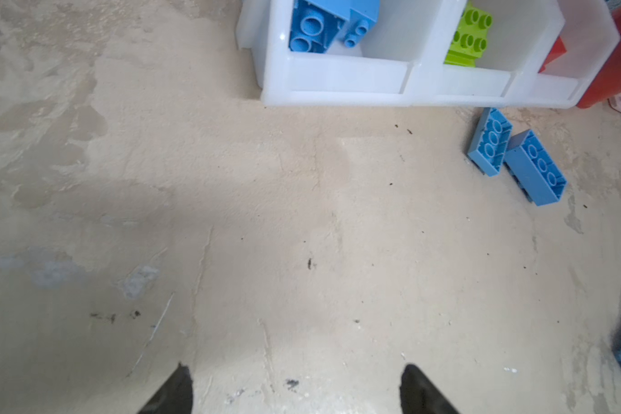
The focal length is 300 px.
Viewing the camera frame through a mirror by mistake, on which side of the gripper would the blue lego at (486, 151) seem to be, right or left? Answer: Left
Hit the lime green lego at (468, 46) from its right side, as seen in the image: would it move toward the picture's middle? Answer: Yes
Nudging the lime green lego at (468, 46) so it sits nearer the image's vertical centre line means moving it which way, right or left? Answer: Left
